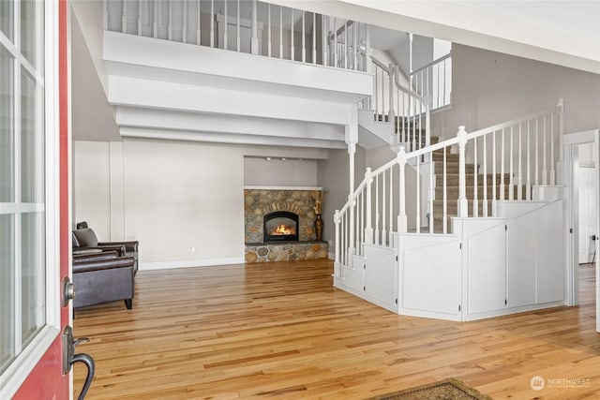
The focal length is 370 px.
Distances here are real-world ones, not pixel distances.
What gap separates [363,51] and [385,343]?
5022 millimetres

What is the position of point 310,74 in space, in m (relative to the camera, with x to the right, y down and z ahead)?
(0.13, -1.57, 4.62)

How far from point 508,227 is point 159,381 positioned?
3809 mm

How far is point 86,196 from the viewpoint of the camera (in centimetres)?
678

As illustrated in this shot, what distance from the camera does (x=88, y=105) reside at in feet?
14.7

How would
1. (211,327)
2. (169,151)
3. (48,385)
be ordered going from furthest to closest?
(169,151), (211,327), (48,385)

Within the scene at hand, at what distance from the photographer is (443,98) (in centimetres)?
641

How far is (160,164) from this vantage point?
7227mm

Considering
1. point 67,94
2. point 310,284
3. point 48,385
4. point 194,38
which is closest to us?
point 48,385

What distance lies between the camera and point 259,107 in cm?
496

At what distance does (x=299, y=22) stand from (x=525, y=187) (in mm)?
5379

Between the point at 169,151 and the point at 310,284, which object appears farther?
the point at 169,151

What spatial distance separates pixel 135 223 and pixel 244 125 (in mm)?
3017

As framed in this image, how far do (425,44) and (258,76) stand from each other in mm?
5160

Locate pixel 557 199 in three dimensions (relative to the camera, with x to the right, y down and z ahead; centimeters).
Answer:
(311, -1, 447)

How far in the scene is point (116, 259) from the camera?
4.50 m

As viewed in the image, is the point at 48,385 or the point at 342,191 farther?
the point at 342,191

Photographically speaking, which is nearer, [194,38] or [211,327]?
[211,327]

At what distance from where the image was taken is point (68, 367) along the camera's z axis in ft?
3.59

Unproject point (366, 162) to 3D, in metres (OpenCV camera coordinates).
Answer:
(1.27, -0.72, 7.11)

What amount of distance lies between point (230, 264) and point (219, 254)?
1.00ft

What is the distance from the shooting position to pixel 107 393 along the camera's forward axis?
2.47m

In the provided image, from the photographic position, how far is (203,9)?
22.9 ft
